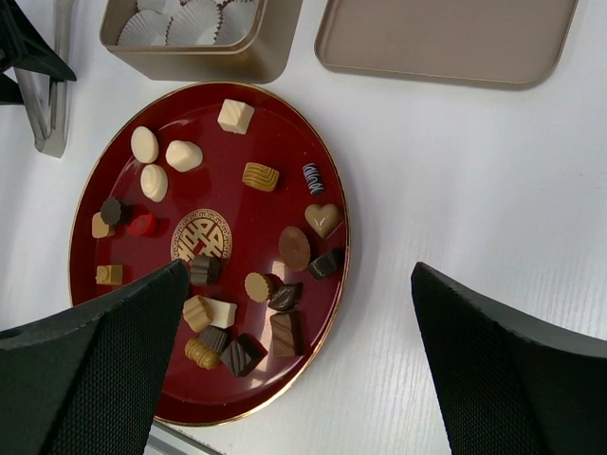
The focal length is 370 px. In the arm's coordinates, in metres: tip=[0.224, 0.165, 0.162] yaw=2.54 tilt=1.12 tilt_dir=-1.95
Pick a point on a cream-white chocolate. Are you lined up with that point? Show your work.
Cream-white chocolate: at (184, 155)
Where the gripper would land if lowered straight down: (380, 286)
Error right in the image ≈ -0.176 m
Error up in the image ≈ 0.123 m
Image right, in the arm's axes = (cos(yaw), sin(yaw)) = (cos(2.54), sin(2.54)) = (-0.824, 0.566)
Image up, in the arm's axes = (-sin(yaw), cos(yaw)) = (-0.566, -0.824)
Move = error right * image right + error up * image up = -0.176 * (-0.824, 0.566) + 0.123 * (-0.566, -0.824) = (0.075, -0.201) m
Target = tip + move = (0.224, 0.165) + (0.075, -0.201) = (0.299, -0.036) m
Length of the move = sqrt(0.075^2 + (-0.201)^2) = 0.215 m
Lined up (within 0.02 m)? 0.215 >= 0.02, so no
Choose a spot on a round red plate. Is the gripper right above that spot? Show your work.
Round red plate: at (281, 141)
Where the gripper would land if lowered straight down: (380, 286)
Error right in the image ≈ -0.081 m
Error up in the image ≈ 0.126 m
Image right, in the arm's axes = (cos(yaw), sin(yaw)) = (cos(2.54), sin(2.54)) = (-0.824, 0.566)
Image up, in the arm's axes = (-sin(yaw), cos(yaw)) = (-0.566, -0.824)
Move = error right * image right + error up * image up = -0.081 * (-0.824, 0.566) + 0.126 * (-0.566, -0.824) = (-0.005, -0.150) m
Target = tip + move = (0.224, 0.165) + (-0.005, -0.150) = (0.219, 0.015) m
Length of the move = sqrt((-0.005)^2 + (-0.150)^2) = 0.150 m
Lined up (within 0.02 m)? 0.150 >= 0.02, so no
